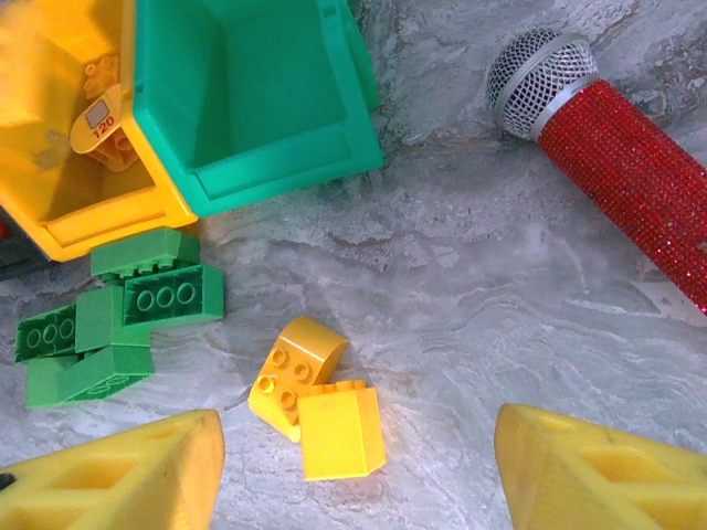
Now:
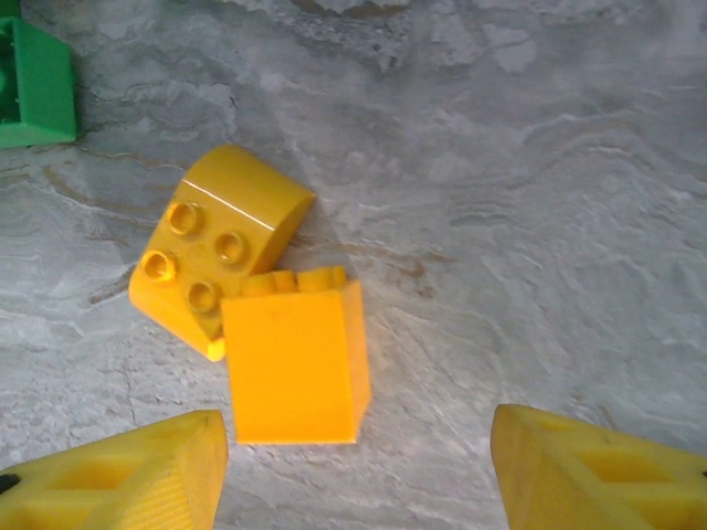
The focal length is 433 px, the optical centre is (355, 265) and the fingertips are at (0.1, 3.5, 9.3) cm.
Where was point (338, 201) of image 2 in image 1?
[361, 343]
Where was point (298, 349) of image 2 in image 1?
[336, 423]
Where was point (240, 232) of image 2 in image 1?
[307, 363]
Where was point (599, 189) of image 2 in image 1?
[502, 327]
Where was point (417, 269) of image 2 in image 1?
[406, 380]
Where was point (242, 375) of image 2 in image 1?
[308, 439]
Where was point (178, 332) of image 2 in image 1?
[274, 423]
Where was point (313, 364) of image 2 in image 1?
[343, 431]
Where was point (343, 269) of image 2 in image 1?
[364, 381]
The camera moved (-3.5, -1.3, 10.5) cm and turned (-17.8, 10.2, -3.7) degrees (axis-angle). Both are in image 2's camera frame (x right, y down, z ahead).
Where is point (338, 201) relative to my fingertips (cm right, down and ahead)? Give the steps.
Same point in image 1: (361, 343)
Lens distortion: small
Without the rotation = (361, 343) rotated by (17.8, -10.2, 3.7) degrees = (282, 205)
Disparity in x = 282 - 338 = -56 px
Pixels from centre = 282 - 355 = -73 px
Depth = (focal length · move right - pixels from centre · move ahead) / disparity = (433 · (-3.5) - (-73) · 10.5) / (-56) = (-1515.5 - (-766.5)) / (-56) = -749 / (-56) = 13.4 cm
Right of the camera = (x - centre x) · depth / focal length = (338 - 355) · 13.4 / 433 = -0.5 cm
Down from the camera = (y - centre y) · depth / focal length = (201 - 265) · 13.4 / 433 = -2.0 cm
Offset = (right, down, depth) - fingertips = (-0.5, -2.0, 13.4) - (0.1, 3.5, 9.3) = (-0.6, -5.5, 4.1) cm
Is that point where the fingertips would close? no
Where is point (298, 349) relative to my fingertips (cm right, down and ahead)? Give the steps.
Same point in image 1: (336, 423)
Lens distortion: small
Without the rotation = (336, 423) rotated by (17.8, -10.2, 3.7) degrees = (255, 280)
Disparity in y = 280 - 349 = -69 px
Pixels from centre = 280 - 265 = 15 px
Depth = (focal length · move down - pixels from centre · move ahead) / disparity = (433 · (-1.3) - 15 · 10.5) / (-69) = (-562.9 - 157.5) / (-69) = -720.4 / (-69) = 10.4 cm
Right of the camera = (x - centre x) · depth / focal length = (298 - 355) · 10.4 / 433 = -1.4 cm
Down from the camera = (y - centre y) · depth / focal length = (349 - 265) · 10.4 / 433 = 2.0 cm
Offset = (right, down, depth) - fingertips = (-1.4, 2.0, 10.4) - (0.1, 3.5, 9.3) = (-1.5, -1.5, 1.1) cm
Is that point where the fingertips would close? no
